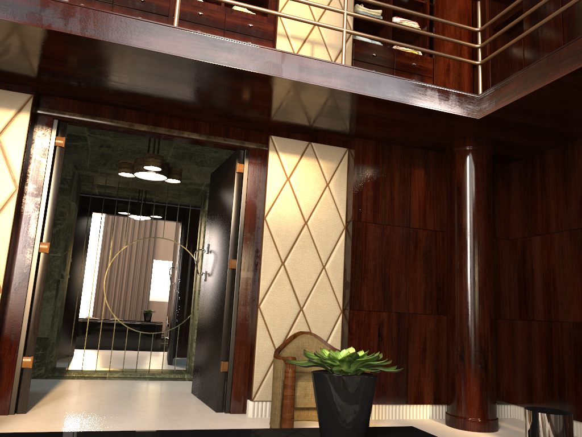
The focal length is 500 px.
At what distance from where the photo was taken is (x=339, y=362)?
3.78ft

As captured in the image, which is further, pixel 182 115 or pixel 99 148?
pixel 99 148

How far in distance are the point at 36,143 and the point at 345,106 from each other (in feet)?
6.33

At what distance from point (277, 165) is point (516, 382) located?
2.35m

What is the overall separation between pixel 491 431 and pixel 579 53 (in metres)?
2.25

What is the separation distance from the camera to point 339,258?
3524mm

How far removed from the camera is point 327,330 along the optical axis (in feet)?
11.2

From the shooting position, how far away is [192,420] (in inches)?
119

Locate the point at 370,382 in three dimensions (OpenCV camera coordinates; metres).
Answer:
(0.18, 0.37, 1.13)

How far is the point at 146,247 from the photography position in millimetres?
4973

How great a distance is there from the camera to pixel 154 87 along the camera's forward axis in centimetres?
299

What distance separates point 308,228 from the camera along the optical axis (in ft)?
11.5

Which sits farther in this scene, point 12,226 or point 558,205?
point 558,205

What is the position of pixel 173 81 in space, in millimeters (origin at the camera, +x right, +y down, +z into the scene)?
(-674, -785, 2895)

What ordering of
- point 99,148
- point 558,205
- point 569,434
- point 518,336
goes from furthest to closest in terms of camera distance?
point 99,148
point 518,336
point 558,205
point 569,434

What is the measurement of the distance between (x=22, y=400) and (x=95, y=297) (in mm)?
1874

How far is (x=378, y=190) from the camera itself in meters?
3.61

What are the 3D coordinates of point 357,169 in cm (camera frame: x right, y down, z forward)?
(47, -35, 358)

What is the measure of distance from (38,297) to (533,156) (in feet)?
11.6

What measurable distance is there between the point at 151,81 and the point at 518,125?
90.5 inches

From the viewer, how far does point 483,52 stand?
13.5 ft

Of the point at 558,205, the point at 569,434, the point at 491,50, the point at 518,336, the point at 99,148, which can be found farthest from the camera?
the point at 99,148
